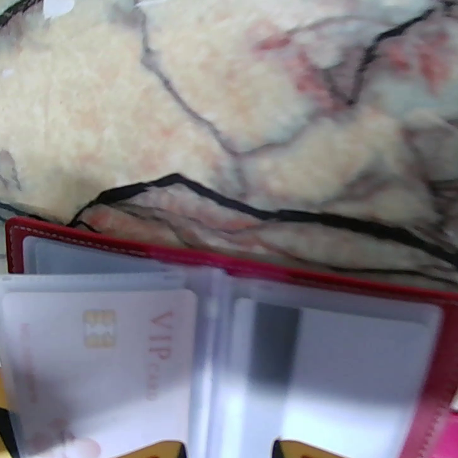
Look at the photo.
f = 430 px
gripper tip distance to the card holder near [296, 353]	29 mm.
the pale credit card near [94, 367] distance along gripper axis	19 mm.
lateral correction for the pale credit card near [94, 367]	Left.
